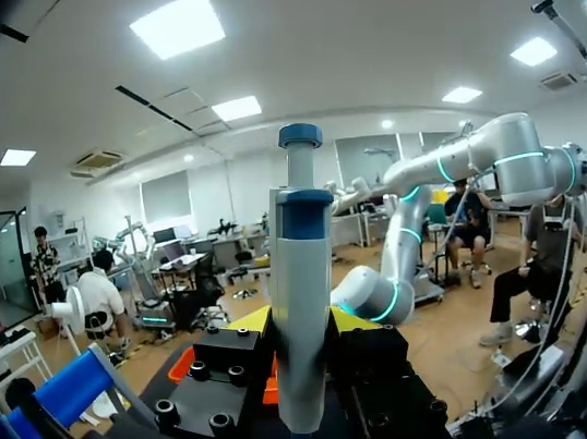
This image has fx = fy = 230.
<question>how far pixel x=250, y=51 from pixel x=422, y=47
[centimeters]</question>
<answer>Approximately 177.9 cm</answer>
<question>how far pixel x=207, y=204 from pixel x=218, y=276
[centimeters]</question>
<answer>Approximately 223.1 cm</answer>
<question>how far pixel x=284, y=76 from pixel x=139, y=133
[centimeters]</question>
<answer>Approximately 220.3 cm</answer>
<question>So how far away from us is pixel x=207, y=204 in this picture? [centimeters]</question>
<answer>Approximately 527.8 cm</answer>
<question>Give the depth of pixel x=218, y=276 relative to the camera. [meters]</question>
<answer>Approximately 3.659 m</answer>
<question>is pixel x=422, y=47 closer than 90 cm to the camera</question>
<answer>Nope</answer>
